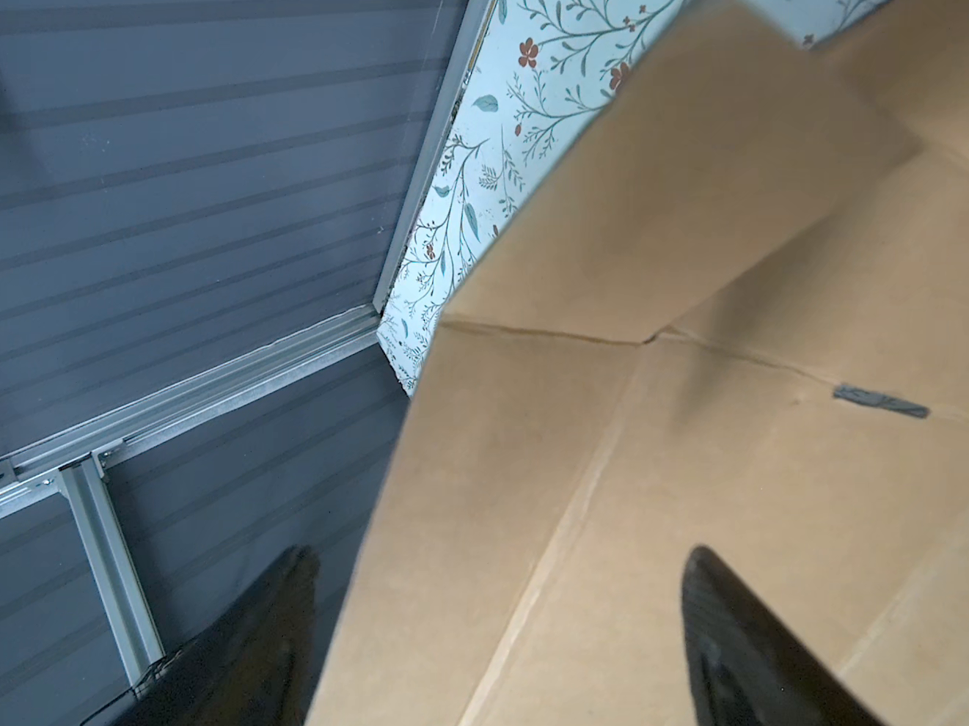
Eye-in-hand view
Operator: how much to nudge the hand left or right for the paper box at 772,471
(Unit: cm) Roughly is fine. Count right as positive.
Robot: 7
Operator: After going 7.4 centimeters forward, am I still short of the paper box at 772,471? Write 1 for yes and 0 for no.
Robot: 0
